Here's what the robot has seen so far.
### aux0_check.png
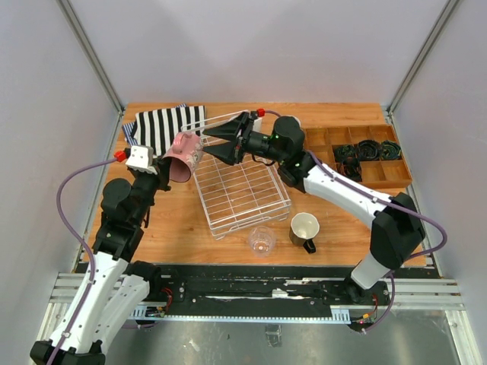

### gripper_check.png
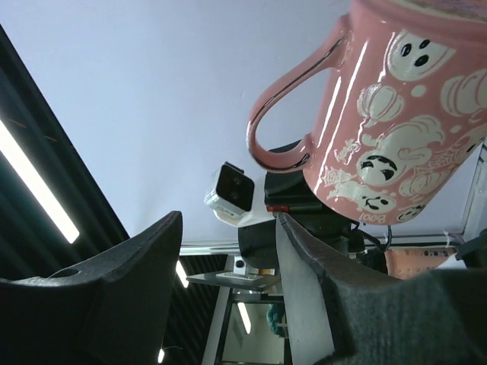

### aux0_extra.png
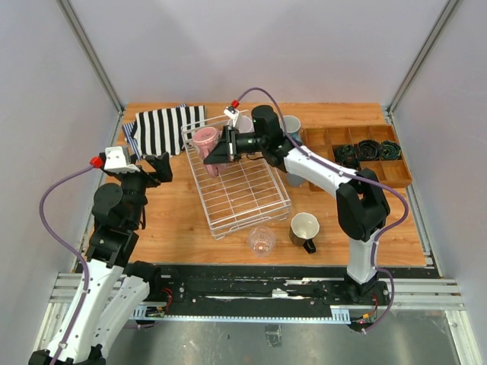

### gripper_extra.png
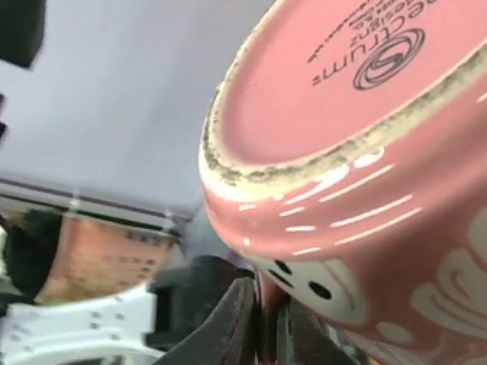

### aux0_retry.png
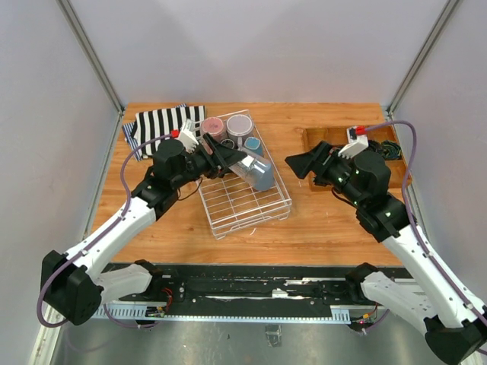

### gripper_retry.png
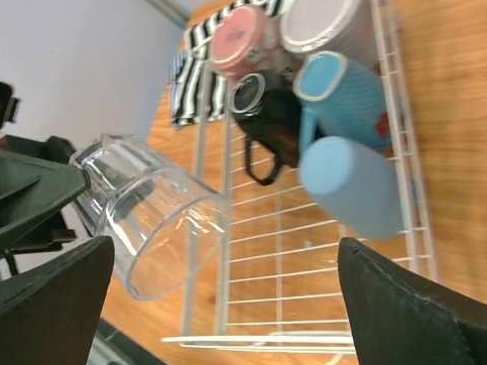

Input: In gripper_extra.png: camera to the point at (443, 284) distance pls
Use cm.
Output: 6.9 cm from the camera.
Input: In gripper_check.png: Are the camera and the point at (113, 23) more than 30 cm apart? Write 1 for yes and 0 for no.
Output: 1
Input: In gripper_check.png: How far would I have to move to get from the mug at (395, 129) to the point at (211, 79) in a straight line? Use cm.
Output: Somewhere around 51.7 cm.
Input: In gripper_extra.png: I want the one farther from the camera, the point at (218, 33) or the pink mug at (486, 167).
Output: The point at (218, 33) is the more distant one.
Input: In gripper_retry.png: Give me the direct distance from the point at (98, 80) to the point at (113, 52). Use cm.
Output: The distance is about 7.3 cm.
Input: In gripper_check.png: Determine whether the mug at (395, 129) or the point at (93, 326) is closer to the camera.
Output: It looks like the point at (93, 326) is nearer.
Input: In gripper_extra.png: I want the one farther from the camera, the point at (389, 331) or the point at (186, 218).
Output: The farther one is the point at (186, 218).
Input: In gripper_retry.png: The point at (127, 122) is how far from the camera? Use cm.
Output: 88.5 cm from the camera.
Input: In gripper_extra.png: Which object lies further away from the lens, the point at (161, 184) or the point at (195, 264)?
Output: I think the point at (161, 184).
